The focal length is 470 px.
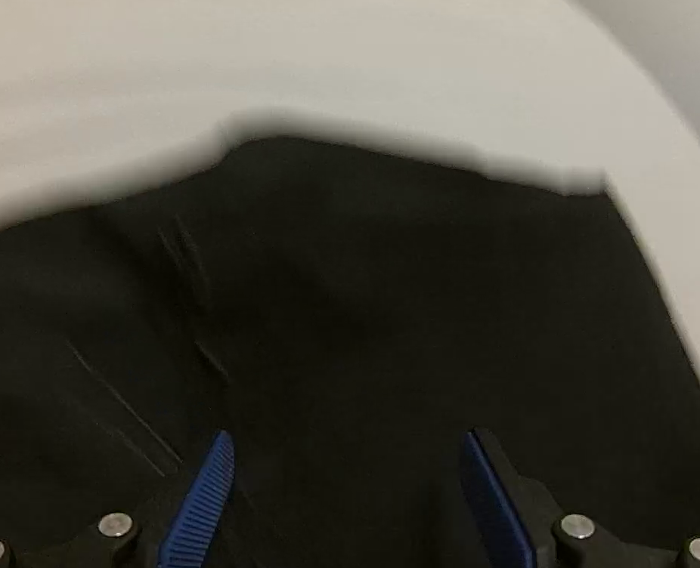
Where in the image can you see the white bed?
(193, 40)

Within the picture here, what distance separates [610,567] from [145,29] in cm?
29.5

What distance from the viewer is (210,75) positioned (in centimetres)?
20.9

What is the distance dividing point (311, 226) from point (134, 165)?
0.257 ft

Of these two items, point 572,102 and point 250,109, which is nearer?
point 250,109

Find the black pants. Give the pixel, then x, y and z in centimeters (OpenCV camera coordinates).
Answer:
(360, 334), at (0.4, 1.9, 17.2)

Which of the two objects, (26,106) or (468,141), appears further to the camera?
(468,141)

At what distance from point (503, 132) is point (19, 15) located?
1.049 feet

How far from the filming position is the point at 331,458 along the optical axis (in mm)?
145

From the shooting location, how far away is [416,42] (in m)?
0.30

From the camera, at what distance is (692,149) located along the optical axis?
437 millimetres

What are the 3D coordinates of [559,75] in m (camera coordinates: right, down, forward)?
(0.193, -0.193, 0.361)

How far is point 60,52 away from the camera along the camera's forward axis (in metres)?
0.19

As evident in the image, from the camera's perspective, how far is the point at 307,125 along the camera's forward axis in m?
0.21

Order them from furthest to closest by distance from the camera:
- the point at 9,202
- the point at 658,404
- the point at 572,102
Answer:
1. the point at 572,102
2. the point at 658,404
3. the point at 9,202

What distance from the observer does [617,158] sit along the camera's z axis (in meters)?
0.32

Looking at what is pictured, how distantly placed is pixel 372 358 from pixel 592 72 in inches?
17.00

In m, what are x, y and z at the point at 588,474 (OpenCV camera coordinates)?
(0.107, 0.084, 0.172)

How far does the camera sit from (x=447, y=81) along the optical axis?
28.0 cm
